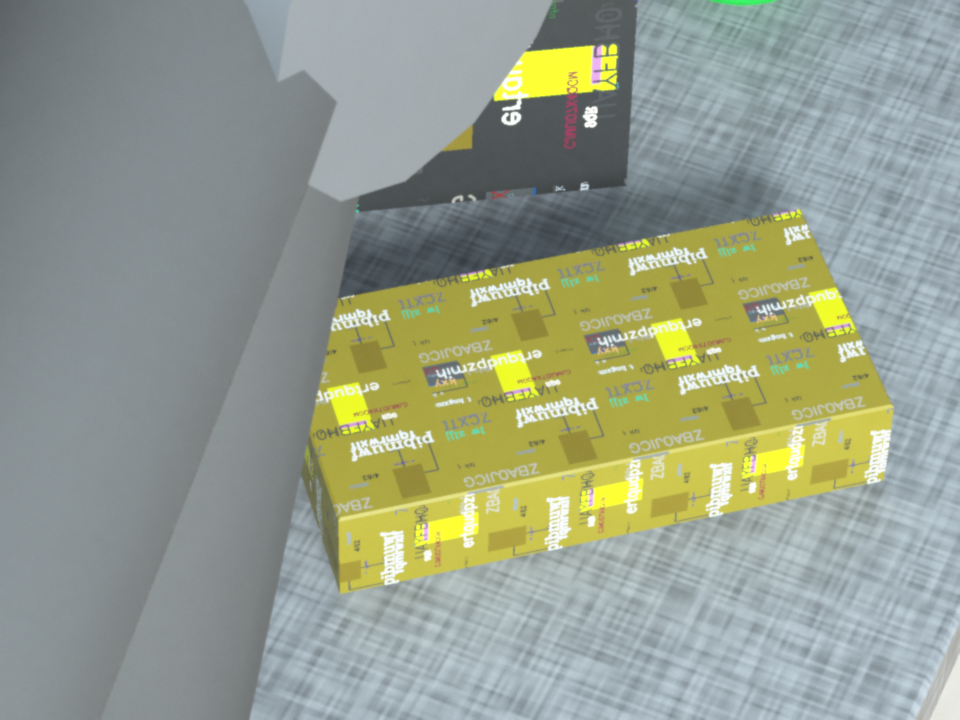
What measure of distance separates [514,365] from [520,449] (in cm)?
3.4

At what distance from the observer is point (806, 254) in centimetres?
118.1

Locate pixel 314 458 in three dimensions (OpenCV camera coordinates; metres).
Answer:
(-0.050, 0.030, 1.128)

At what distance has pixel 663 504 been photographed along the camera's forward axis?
114.3 cm

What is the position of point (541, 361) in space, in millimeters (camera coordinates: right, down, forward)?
(19, 0, 1149)

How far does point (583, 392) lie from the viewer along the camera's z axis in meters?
1.140

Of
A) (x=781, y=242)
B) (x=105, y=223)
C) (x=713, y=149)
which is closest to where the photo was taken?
(x=105, y=223)

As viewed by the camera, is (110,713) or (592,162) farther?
(592,162)

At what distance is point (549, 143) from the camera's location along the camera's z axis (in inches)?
48.39

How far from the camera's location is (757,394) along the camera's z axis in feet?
3.743

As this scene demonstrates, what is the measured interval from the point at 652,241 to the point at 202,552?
0.399 metres

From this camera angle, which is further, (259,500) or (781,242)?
(781,242)

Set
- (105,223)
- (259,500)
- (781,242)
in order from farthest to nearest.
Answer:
(781,242), (259,500), (105,223)

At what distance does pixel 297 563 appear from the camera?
1.140 m

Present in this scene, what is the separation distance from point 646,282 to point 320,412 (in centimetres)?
11.5

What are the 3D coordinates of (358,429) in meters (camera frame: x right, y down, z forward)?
(-0.037, 0.021, 1.129)

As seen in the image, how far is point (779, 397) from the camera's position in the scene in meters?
1.140

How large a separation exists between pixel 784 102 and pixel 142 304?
25.15 inches

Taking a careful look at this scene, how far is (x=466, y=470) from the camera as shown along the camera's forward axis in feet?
3.671

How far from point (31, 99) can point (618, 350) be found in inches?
19.42

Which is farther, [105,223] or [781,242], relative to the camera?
[781,242]

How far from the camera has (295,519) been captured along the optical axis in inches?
45.34
